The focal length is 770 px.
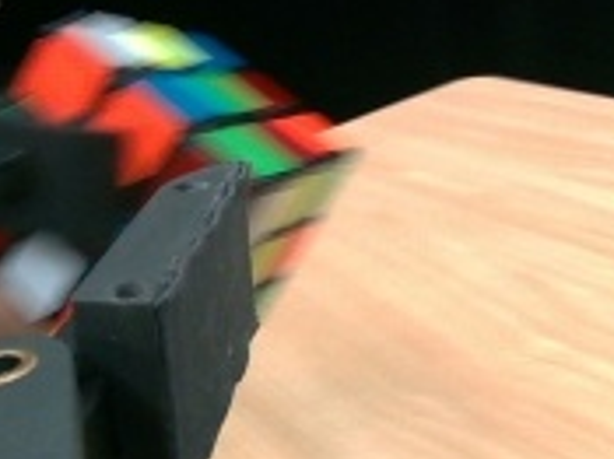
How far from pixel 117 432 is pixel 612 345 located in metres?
0.28

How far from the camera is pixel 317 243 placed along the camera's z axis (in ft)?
1.50

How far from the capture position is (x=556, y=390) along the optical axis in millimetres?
301

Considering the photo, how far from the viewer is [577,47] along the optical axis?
53.15 inches

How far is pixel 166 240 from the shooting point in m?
0.08

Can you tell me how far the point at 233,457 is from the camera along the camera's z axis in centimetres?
31.0

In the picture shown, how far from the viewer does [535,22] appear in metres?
1.38

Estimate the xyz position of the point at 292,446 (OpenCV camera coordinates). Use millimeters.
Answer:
(-4, 84, 307)

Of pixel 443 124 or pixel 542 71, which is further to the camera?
pixel 542 71

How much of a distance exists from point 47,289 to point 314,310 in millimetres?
237

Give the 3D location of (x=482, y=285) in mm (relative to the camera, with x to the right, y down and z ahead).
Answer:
(89, 28, 381)

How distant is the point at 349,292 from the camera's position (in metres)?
0.40

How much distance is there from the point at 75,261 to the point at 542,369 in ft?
0.71

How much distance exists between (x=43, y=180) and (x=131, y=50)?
3.1 centimetres

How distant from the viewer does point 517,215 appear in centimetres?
44.0

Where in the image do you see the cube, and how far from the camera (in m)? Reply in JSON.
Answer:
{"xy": [187, 113], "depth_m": 0.150}

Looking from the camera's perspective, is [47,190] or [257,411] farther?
[257,411]

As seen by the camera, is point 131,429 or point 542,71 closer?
point 131,429
